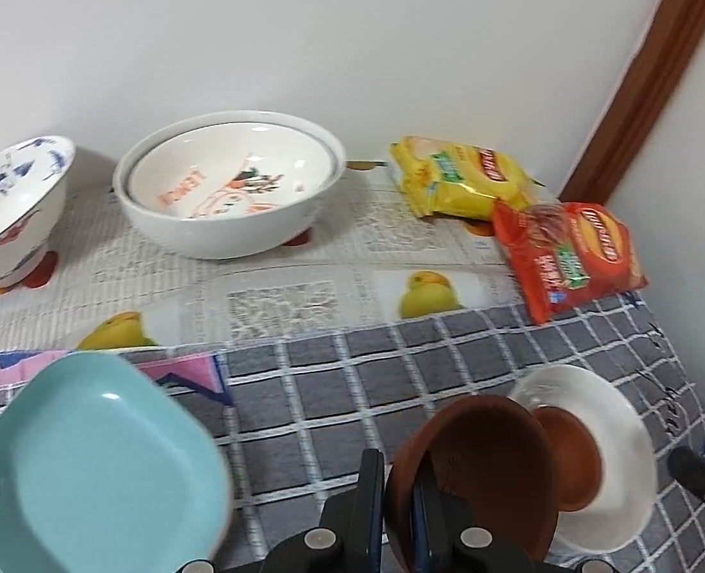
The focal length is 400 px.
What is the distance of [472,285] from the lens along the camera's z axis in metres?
0.336

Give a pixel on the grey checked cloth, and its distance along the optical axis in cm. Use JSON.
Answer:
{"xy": [337, 390], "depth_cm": 25.0}

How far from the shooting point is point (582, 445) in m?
0.211

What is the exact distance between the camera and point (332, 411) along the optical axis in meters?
0.238

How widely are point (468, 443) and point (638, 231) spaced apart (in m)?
0.572

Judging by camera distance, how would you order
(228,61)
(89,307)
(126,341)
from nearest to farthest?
(126,341) → (89,307) → (228,61)

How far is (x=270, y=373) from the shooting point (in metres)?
0.250

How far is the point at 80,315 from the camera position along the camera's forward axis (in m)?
0.259

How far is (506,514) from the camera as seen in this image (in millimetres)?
115

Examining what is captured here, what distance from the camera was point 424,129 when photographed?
0.466 meters

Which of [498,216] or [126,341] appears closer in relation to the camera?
[126,341]

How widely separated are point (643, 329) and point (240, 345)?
1.374ft

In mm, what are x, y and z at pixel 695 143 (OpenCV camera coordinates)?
(466, -238, 377)

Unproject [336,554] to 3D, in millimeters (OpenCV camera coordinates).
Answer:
(-4, 51, 64)

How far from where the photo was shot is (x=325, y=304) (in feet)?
0.963

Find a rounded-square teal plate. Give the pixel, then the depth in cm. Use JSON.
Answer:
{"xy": [97, 479], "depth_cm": 16.7}

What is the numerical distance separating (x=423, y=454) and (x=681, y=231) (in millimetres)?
573

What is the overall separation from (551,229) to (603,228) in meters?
0.085

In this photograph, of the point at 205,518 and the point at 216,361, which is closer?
the point at 205,518
